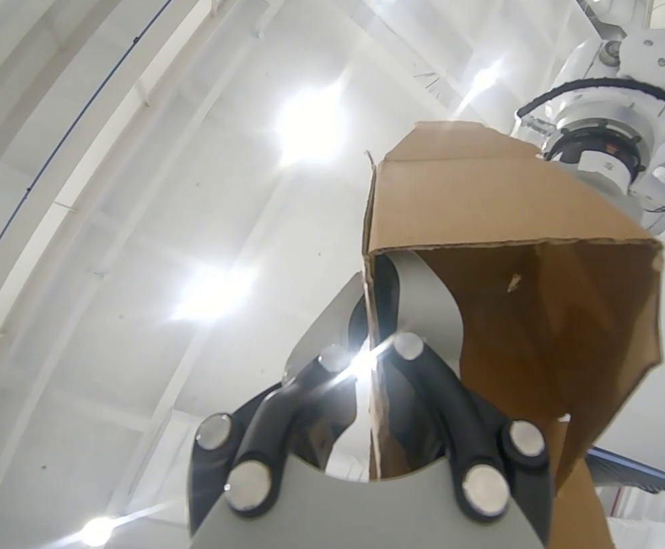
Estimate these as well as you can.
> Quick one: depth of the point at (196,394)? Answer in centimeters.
421.4 cm
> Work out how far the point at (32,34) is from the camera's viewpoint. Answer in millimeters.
3128 mm
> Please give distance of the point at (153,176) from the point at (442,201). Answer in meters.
4.654 m
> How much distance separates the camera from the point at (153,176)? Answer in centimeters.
402.0 cm
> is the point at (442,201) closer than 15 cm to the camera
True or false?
True
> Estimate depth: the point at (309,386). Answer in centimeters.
8.2 cm
